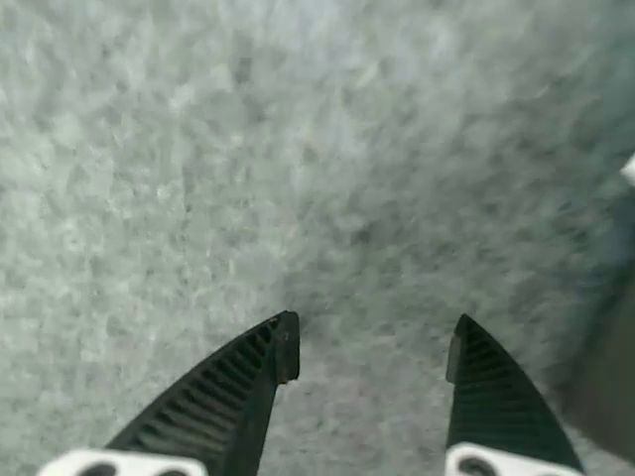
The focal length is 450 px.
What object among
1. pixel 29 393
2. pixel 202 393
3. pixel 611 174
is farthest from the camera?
pixel 29 393

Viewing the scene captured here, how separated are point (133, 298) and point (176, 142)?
46 mm

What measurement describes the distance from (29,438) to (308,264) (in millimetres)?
108

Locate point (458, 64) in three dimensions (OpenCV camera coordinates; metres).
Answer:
(0.030, -0.040, 0.103)

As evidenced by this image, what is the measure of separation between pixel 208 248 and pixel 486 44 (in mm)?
84

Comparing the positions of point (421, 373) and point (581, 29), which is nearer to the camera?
point (581, 29)

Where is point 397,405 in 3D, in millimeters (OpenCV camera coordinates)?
(22, 51, 138)

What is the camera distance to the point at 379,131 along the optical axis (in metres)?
0.108

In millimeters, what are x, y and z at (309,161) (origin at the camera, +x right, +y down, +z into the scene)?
(-4, -19, 111)

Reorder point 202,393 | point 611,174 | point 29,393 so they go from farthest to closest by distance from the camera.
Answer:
point 29,393, point 611,174, point 202,393

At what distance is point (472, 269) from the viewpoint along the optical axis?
0.121m

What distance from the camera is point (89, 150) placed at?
110 mm

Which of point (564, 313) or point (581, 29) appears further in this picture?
point (564, 313)

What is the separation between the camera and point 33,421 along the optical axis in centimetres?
13.9

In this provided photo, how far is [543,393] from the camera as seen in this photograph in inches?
5.40

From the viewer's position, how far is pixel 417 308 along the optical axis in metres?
0.126

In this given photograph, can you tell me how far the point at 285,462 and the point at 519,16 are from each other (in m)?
0.141

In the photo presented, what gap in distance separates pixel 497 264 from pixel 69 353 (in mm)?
124

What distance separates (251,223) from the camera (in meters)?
0.117

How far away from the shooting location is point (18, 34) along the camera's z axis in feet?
0.326

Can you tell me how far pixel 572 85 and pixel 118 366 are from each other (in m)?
0.142

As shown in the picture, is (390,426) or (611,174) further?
(390,426)

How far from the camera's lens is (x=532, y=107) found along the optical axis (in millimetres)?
106
